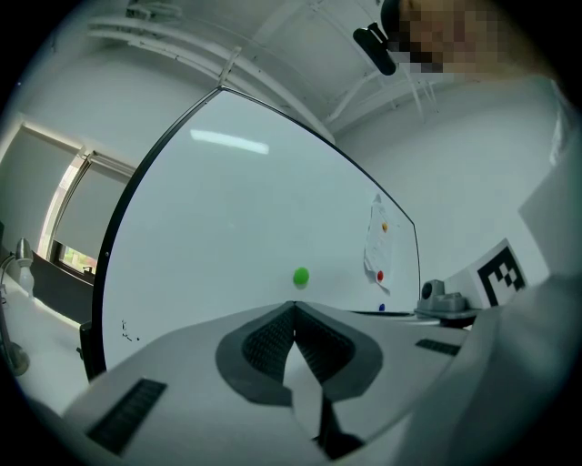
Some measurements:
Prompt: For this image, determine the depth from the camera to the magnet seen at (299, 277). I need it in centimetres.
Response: 23.0

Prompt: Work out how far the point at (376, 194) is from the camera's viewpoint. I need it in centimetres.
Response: 43.3

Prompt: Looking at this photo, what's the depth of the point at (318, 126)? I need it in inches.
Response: 47.4

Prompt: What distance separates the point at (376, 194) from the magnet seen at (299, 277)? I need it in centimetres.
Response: 41.3

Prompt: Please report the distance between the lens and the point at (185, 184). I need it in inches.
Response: 6.7

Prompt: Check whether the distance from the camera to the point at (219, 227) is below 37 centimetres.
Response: Yes

